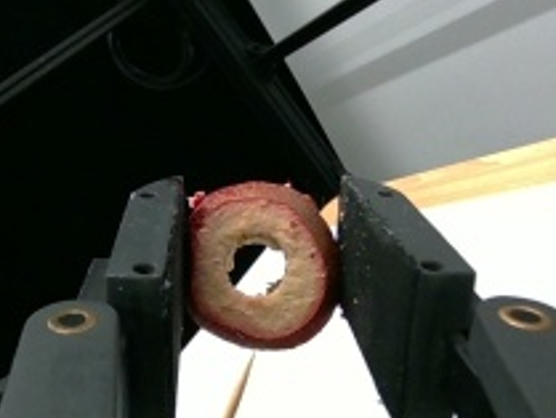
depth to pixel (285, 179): 167.3 cm
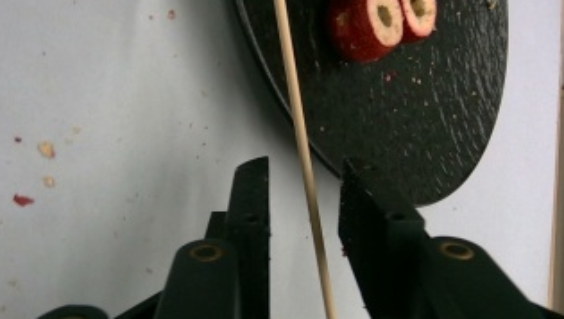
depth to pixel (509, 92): 30.1 cm
